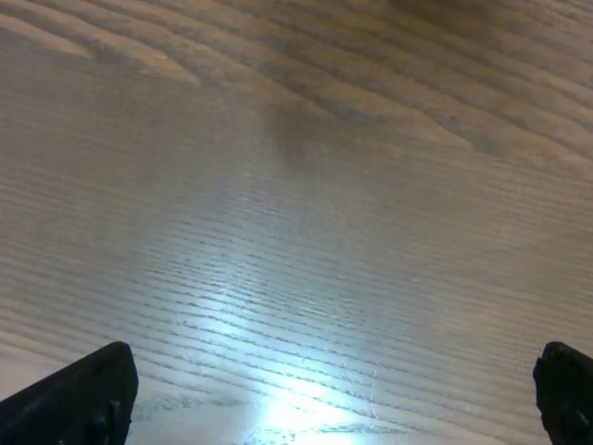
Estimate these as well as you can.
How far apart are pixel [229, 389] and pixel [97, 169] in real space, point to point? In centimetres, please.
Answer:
15 centimetres.
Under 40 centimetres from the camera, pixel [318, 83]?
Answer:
Yes.
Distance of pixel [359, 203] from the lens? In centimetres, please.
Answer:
24 centimetres.
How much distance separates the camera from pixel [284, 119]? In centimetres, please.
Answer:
24 centimetres.
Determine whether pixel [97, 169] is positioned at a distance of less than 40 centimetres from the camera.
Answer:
Yes.
